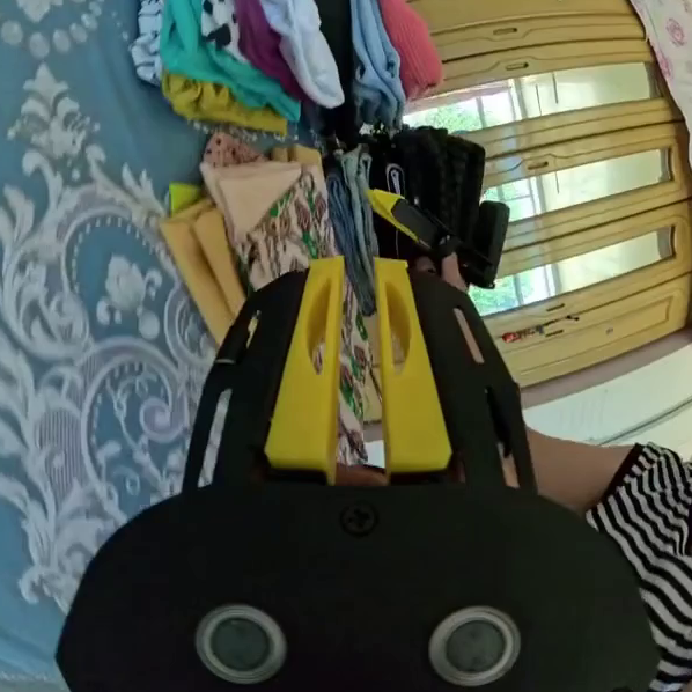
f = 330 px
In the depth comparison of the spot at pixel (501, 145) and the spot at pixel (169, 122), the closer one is the spot at pixel (169, 122).
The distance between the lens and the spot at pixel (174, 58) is 16.0 cm.
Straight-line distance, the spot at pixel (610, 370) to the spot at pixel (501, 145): 124.5 cm.
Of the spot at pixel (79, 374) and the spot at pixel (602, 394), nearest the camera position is the spot at pixel (79, 374).
